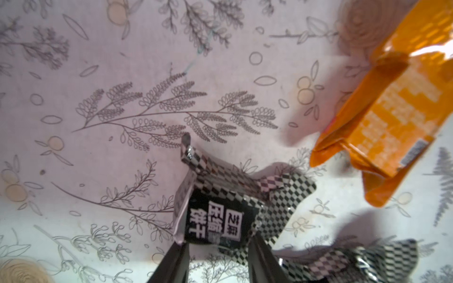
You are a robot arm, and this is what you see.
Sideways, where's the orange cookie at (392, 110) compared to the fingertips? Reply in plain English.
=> 7.0 centimetres right to line up with the orange cookie at (392, 110).
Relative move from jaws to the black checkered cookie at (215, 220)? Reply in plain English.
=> Roughly 0.2 centimetres left, 2.7 centimetres up and 1.2 centimetres back.
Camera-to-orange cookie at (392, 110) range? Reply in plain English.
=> 6.5 centimetres from the camera.
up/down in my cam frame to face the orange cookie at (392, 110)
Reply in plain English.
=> Looks like up.
